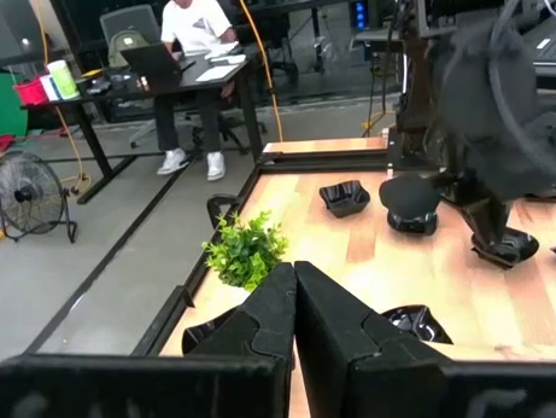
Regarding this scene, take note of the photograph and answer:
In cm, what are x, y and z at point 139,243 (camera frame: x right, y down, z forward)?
(-75.9, 18.8, 208.9)

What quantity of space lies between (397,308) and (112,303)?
1530mm

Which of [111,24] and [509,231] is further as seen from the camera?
[111,24]

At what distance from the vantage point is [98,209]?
2482 mm

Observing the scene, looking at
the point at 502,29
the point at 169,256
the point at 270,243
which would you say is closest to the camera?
the point at 502,29

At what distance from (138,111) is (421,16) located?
374.7cm

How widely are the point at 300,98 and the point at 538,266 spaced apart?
310.9cm

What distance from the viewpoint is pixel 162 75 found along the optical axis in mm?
2176

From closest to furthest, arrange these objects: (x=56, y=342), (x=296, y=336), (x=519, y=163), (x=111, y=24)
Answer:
(x=296, y=336)
(x=519, y=163)
(x=56, y=342)
(x=111, y=24)

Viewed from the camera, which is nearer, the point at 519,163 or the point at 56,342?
the point at 519,163

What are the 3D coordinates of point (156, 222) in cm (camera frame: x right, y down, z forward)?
(-71.4, 8.1, 224.3)

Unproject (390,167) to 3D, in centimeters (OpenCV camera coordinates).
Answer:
(24.8, -9.3, 88.6)

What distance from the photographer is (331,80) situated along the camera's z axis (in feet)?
11.777

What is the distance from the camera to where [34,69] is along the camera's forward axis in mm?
3543

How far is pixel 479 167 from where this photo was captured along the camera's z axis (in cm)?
35.6

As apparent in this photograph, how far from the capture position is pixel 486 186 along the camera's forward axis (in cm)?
36.5

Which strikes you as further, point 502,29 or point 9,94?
point 9,94

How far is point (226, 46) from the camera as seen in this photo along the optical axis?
7.880 ft

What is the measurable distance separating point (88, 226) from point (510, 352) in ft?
7.669

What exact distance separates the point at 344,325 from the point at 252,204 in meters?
0.817

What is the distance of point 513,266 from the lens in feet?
1.946

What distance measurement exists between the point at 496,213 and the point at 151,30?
10.353ft

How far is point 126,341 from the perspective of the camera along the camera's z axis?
152.2 centimetres
